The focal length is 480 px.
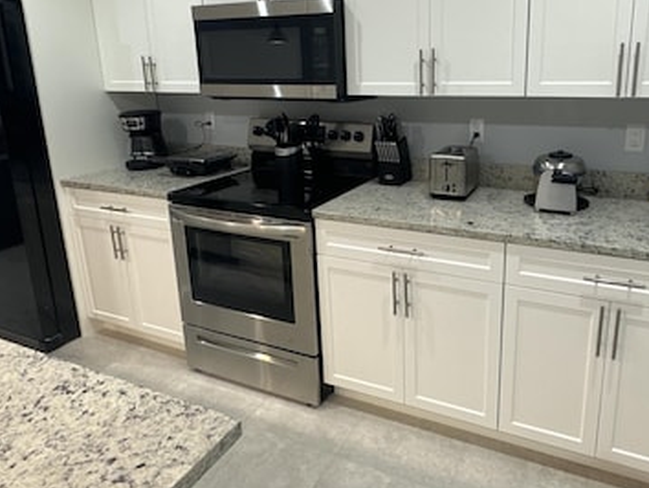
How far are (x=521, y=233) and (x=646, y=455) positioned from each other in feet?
2.94

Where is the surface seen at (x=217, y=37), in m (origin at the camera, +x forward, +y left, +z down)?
(2.29, 0.49, -1.00)

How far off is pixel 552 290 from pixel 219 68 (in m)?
1.81

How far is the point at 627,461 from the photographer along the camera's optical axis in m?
1.68

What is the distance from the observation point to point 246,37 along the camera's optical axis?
220cm

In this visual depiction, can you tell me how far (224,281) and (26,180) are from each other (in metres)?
1.22

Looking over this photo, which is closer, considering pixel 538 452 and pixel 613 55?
pixel 613 55

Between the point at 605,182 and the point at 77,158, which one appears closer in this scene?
the point at 605,182

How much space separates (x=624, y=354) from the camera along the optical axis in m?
1.55

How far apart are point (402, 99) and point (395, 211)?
720 millimetres

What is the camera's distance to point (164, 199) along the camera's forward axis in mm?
2469

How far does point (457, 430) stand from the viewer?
2.10 metres

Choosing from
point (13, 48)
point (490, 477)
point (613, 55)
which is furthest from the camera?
point (13, 48)

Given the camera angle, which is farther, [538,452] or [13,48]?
[13,48]

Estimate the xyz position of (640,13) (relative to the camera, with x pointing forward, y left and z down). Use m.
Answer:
(1.41, -1.10, -0.80)

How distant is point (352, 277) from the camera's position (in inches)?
80.5

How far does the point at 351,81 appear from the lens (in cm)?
207

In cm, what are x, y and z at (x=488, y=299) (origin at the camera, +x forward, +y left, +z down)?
(176, -62, 20)

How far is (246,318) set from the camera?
2.37 metres

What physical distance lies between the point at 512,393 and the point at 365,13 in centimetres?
165

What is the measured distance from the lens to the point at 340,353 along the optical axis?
2213 mm

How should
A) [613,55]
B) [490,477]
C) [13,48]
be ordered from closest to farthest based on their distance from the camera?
[613,55] → [490,477] → [13,48]

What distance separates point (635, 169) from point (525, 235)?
0.73 m
